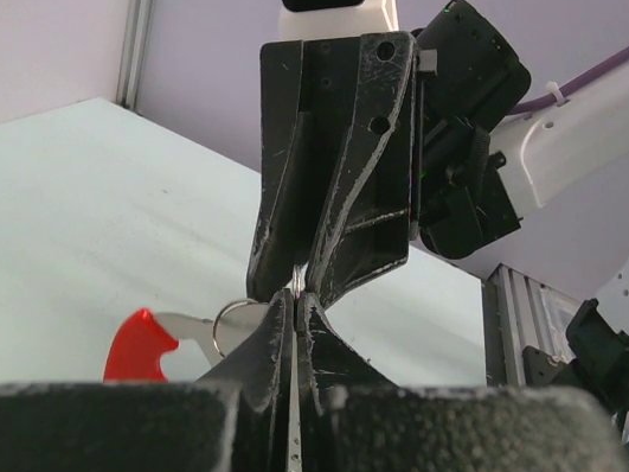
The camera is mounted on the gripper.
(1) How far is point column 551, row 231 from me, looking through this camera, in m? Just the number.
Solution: 0.751
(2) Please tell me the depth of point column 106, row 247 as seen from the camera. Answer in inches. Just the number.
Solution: 19.1
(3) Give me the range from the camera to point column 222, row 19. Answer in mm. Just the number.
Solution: 739
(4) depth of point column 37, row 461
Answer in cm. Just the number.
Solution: 3.0
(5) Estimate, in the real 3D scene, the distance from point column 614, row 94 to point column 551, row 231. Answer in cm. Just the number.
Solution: 50.4
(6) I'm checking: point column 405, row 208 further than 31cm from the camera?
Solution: No
